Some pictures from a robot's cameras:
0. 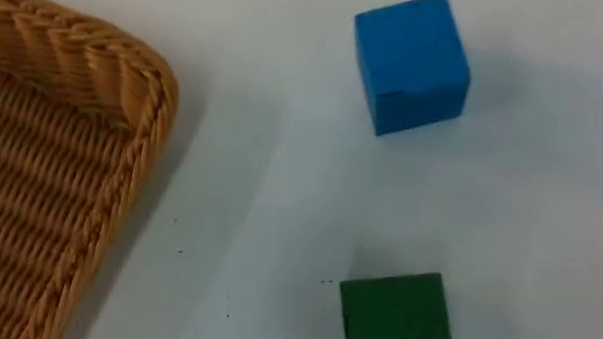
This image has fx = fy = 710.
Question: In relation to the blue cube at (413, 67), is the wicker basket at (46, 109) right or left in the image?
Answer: left

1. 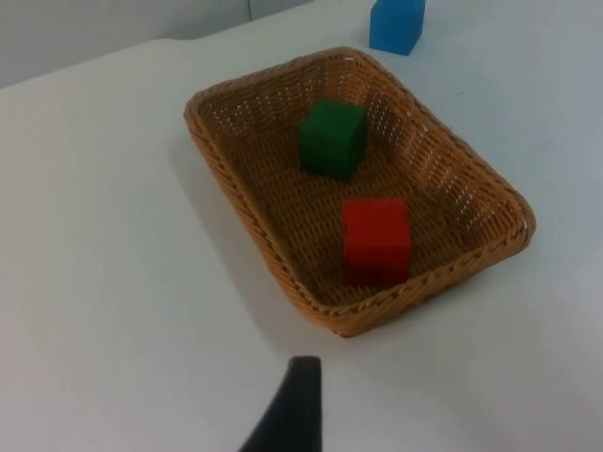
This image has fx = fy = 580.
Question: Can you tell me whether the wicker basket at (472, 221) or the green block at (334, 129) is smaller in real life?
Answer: the green block

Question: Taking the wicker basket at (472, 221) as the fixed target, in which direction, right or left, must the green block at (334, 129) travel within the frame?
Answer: right

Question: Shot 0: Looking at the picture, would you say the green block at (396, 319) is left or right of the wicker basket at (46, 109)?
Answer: right

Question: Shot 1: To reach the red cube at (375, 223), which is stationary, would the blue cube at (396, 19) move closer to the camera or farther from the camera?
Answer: closer

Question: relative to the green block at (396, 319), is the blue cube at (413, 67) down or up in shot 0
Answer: up

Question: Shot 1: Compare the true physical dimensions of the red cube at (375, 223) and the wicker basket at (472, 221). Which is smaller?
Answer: the red cube

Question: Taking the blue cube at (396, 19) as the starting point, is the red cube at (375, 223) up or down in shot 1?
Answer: down

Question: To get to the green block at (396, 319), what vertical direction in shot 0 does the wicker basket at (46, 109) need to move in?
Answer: down

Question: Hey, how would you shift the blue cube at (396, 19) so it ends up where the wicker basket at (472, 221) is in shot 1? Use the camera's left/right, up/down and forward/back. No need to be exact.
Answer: right by 1 inch, down by 9 inches, back by 7 inches

